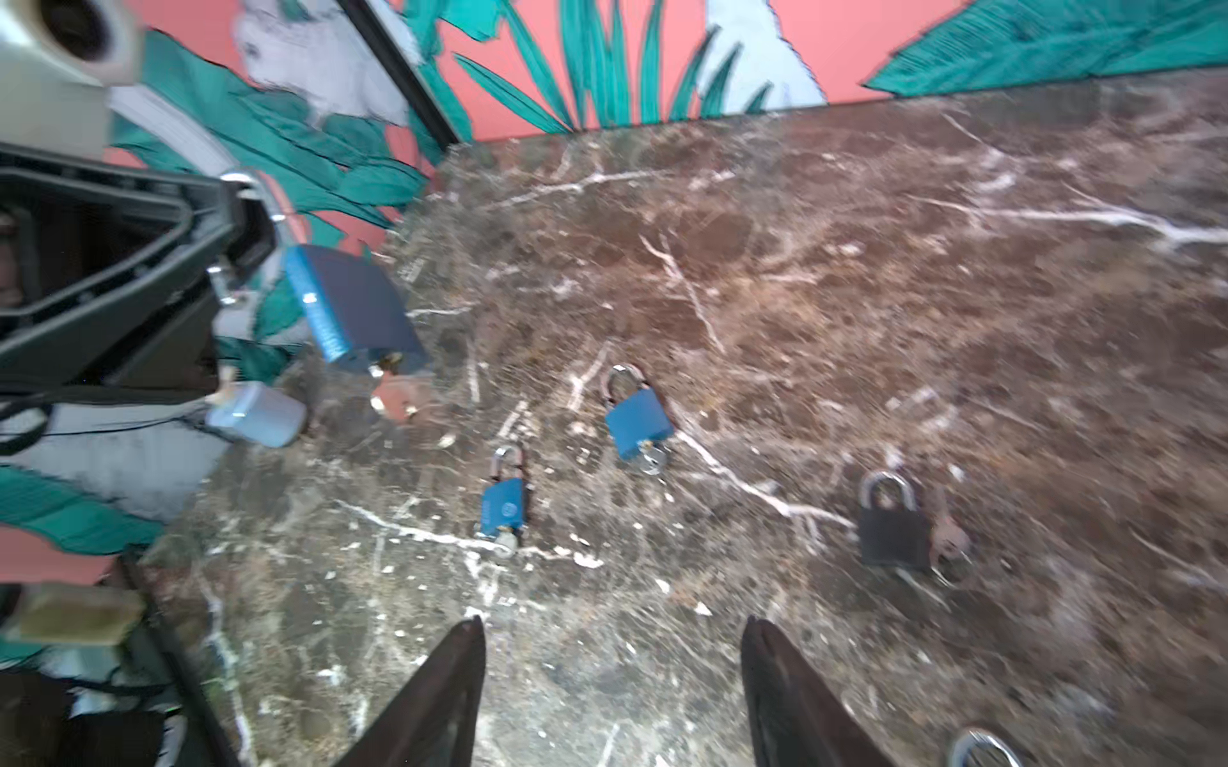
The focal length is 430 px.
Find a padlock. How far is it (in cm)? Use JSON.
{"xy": [637, 419], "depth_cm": 32.5}
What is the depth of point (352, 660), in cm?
34.4
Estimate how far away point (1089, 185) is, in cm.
29.2
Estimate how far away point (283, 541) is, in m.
0.441
